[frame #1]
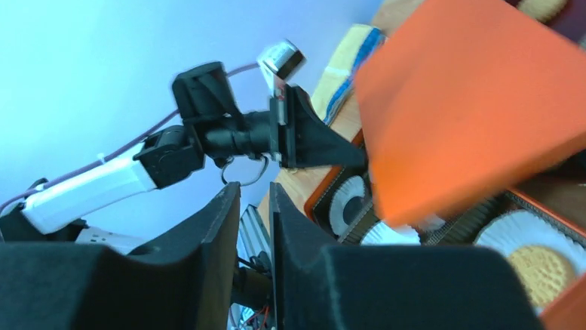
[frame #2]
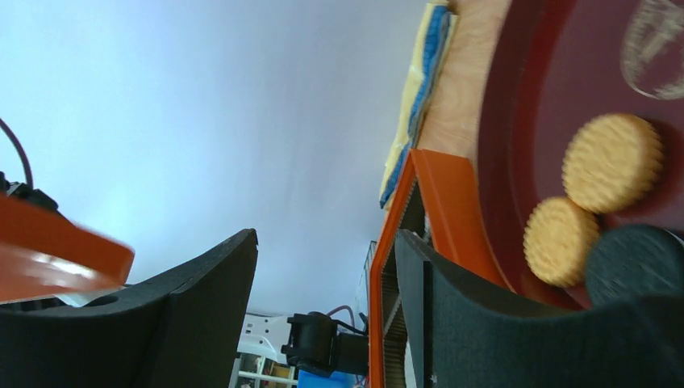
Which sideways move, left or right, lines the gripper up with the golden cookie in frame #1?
right
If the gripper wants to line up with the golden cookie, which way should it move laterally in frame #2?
right
